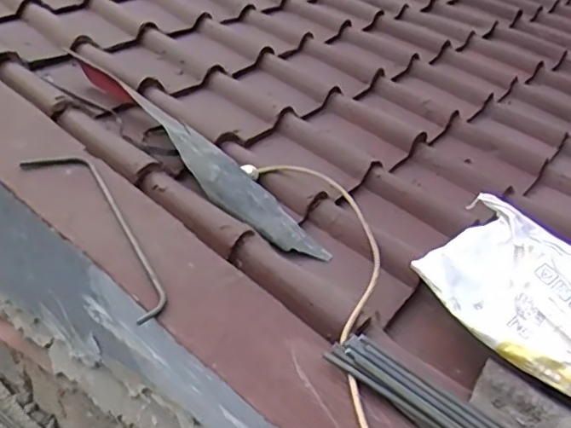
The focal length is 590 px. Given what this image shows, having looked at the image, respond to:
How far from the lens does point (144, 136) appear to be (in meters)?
1.164

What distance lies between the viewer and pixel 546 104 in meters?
1.631

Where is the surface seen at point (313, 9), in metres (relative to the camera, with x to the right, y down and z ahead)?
(0.084, -0.618, 1.795)

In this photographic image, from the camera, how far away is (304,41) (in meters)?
1.634

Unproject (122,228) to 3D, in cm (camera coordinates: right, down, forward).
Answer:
(-23.1, 2.1, 83.8)

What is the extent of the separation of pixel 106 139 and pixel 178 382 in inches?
20.04

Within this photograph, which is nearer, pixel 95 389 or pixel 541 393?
pixel 541 393

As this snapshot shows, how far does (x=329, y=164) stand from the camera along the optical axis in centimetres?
118.8

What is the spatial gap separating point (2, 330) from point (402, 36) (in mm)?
1405

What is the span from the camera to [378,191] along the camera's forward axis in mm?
1169

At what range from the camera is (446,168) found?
128.5 centimetres

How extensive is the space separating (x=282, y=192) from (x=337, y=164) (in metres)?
0.181

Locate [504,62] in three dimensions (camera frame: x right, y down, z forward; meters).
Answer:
(0.668, -0.462, 1.813)

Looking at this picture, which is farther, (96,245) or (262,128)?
(262,128)

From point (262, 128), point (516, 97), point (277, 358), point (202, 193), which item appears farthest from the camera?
point (516, 97)

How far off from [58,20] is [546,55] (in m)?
1.445

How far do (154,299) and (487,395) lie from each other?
0.454 meters

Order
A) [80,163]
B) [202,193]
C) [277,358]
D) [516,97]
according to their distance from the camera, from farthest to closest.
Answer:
[516,97] > [202,193] > [80,163] > [277,358]

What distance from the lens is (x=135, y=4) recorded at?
1.598 meters

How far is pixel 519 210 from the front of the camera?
101.5cm

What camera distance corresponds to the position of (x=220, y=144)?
3.807 ft

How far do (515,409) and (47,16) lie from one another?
1.322 metres

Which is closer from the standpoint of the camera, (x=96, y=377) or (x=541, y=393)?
(x=541, y=393)
